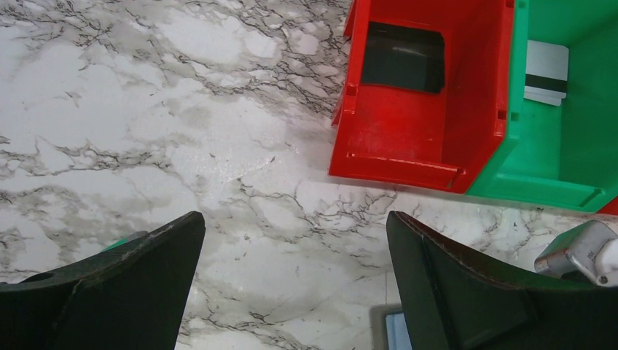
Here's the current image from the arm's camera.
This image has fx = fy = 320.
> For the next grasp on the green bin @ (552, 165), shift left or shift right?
right
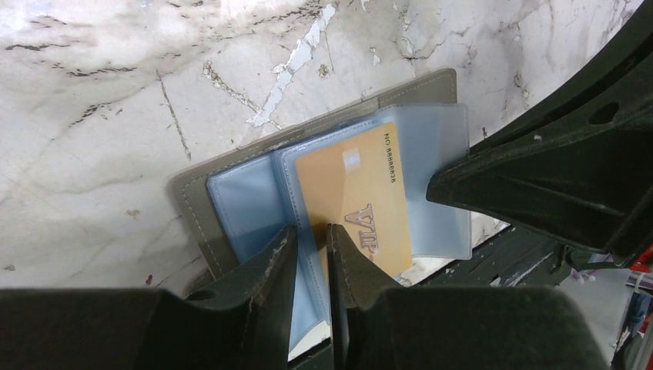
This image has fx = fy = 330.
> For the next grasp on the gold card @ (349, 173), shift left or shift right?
right
